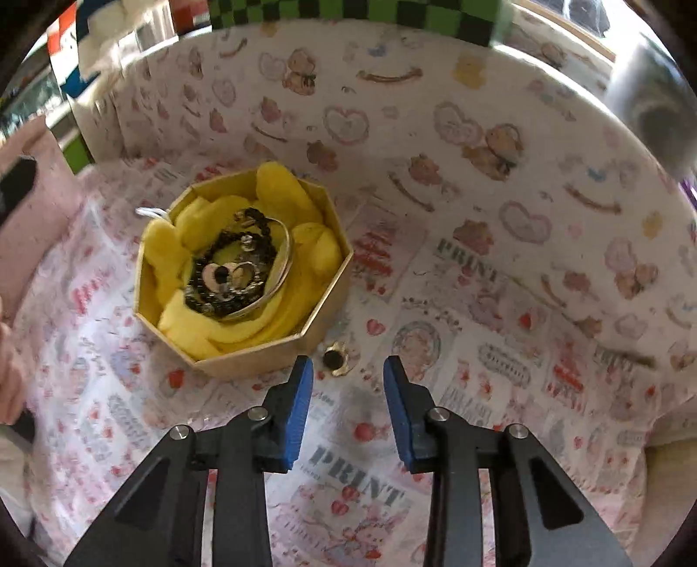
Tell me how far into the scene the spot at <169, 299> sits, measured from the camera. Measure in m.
0.133 m.

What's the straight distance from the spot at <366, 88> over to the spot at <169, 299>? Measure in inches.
6.7 in.

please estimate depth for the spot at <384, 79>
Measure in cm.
11.3 cm.

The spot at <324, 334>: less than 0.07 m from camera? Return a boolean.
False

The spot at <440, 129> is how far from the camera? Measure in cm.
12.3 cm.

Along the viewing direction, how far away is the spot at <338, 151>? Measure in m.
0.178 m.

